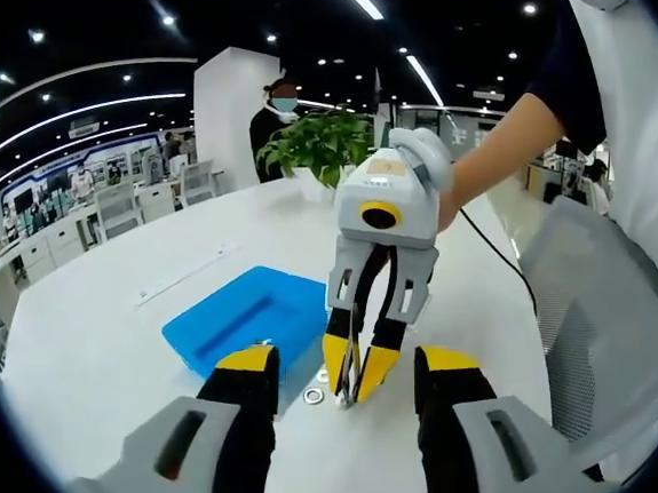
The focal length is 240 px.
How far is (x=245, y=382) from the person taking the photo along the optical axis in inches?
3.02

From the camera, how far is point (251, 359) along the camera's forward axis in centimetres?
9.1

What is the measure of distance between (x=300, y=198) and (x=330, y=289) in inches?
29.51

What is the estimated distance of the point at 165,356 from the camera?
0.224 meters

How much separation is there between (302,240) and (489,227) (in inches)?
19.23

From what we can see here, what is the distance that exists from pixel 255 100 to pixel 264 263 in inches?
133.19

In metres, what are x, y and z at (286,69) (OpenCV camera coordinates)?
(-0.860, -3.314, 3.599)

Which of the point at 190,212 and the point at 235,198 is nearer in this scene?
the point at 190,212

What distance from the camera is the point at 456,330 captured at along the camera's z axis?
0.249 meters

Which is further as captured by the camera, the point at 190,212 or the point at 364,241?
the point at 190,212

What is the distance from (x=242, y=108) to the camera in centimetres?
274.2

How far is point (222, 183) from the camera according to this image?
290.3 cm

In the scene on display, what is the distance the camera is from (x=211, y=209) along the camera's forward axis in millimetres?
857

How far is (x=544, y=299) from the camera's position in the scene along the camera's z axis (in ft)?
0.860

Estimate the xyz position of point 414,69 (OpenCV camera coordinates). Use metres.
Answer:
(1.608, -3.445, 3.533)

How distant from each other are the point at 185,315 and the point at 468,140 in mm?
5980

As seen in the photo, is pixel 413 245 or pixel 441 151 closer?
pixel 441 151
